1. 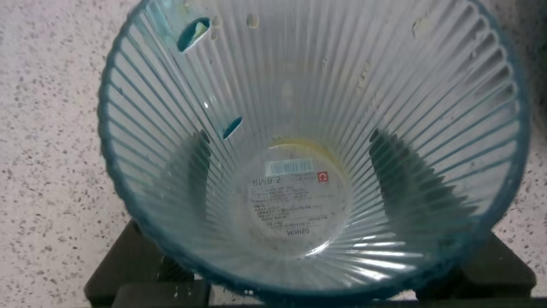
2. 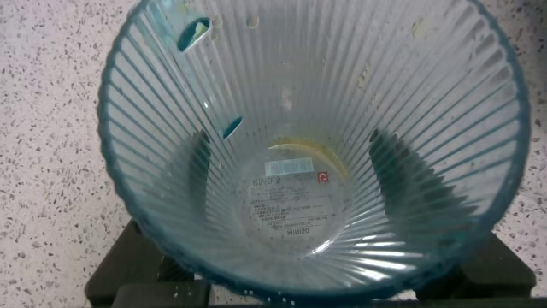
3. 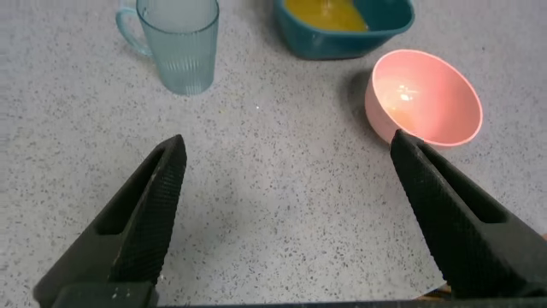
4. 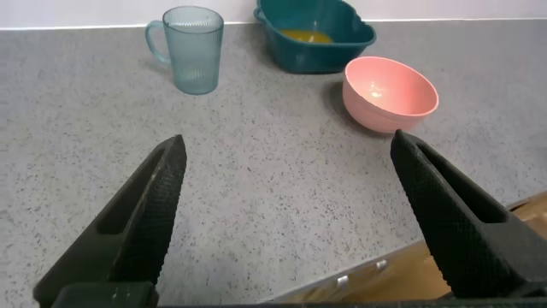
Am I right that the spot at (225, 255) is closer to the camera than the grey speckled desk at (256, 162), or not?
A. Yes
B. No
A. Yes

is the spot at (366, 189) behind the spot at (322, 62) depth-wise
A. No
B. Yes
A. No

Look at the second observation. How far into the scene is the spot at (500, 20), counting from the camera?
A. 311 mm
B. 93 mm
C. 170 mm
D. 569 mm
C. 170 mm

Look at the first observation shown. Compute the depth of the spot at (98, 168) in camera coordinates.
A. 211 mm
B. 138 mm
A. 211 mm

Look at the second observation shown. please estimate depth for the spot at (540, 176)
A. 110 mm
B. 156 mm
B. 156 mm

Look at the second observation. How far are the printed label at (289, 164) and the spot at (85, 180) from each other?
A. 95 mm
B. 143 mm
B. 143 mm

